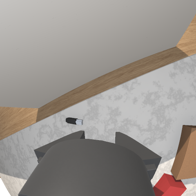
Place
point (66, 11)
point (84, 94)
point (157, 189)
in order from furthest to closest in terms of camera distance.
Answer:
1. point (84, 94)
2. point (66, 11)
3. point (157, 189)

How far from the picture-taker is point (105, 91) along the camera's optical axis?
245 mm

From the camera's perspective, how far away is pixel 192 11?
349 millimetres

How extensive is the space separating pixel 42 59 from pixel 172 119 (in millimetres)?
636

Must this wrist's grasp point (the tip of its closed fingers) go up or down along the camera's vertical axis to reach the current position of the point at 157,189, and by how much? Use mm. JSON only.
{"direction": "down", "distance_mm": 177}

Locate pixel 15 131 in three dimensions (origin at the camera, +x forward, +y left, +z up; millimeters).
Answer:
(1462, 1507, -593)

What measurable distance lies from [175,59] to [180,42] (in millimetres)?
278

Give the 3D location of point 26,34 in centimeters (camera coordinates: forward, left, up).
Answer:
(32.3, 30.3, 26.0)

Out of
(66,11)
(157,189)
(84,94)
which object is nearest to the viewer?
(157,189)

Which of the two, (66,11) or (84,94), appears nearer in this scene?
(66,11)

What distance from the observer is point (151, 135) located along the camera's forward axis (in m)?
0.206

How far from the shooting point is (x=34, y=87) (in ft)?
2.538

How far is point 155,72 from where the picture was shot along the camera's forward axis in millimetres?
216

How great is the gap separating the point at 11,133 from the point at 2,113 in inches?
22.15

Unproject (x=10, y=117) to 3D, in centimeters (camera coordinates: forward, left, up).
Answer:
(153.0, 166.0, -36.5)

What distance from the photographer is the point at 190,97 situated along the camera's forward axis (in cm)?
18.5

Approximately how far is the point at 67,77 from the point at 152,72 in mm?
749

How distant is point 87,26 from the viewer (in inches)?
16.69

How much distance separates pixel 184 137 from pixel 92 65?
763 mm

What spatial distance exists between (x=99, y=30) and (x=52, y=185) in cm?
58.3

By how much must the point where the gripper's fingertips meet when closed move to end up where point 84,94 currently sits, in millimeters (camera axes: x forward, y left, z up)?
(996, 141, 81)

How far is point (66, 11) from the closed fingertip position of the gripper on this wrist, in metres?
0.438

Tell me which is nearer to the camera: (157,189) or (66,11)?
(157,189)

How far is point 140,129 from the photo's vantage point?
0.705ft

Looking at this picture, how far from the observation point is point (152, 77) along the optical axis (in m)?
0.217
